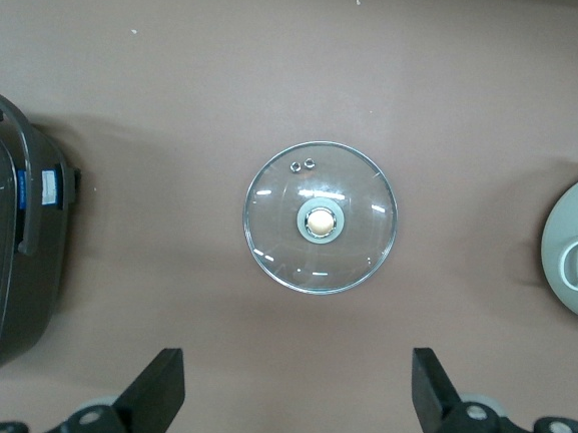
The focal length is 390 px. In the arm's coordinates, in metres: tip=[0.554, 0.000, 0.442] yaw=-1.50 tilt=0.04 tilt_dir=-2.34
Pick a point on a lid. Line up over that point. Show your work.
Lid: pixel (319, 204)
Where the gripper would land: (309, 217)
Offset right in the picture ≈ 0.014 m
Offset up in the picture ≈ 0.018 m
Picture right, in the arm's axes = (cos(yaw), sin(yaw)) = (cos(-1.50), sin(-1.50)) = (0.071, -0.997)
Picture up, in the arm's axes = (-sin(yaw), cos(yaw)) = (0.997, 0.071)
Move = offset right × picture right + offset up × picture up = 0.014 × (0.071, -0.997) + 0.018 × (0.997, 0.071) = (0.019, -0.013) m
New position = tip + move = (0.554, 0.000) + (0.019, -0.013) = (0.573, -0.013) m
Length of the move = √(0.019² + (-0.013)²) = 0.023 m
Lined up before moving (within 0.02 m)? 0.023 ≥ 0.02, so no
